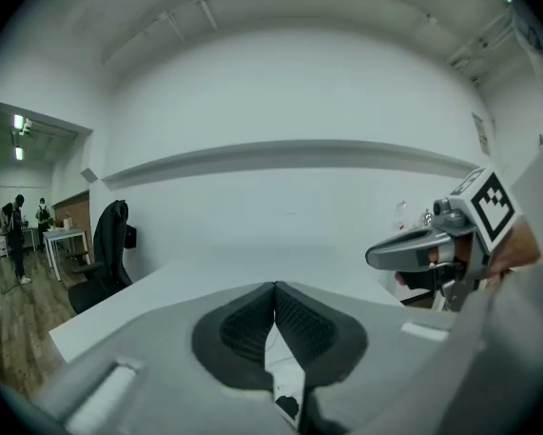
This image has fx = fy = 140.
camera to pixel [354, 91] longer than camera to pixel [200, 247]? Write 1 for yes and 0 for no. 0
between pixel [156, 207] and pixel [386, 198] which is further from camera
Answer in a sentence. The farther one is pixel [156, 207].
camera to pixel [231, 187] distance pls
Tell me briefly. Maybe 114 centimetres.
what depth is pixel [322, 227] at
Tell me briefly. 108 centimetres, roughly.
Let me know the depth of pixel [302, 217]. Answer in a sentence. It's roughly 109 centimetres from the lens.
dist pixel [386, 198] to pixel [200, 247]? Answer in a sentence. I'd say 167 centimetres.
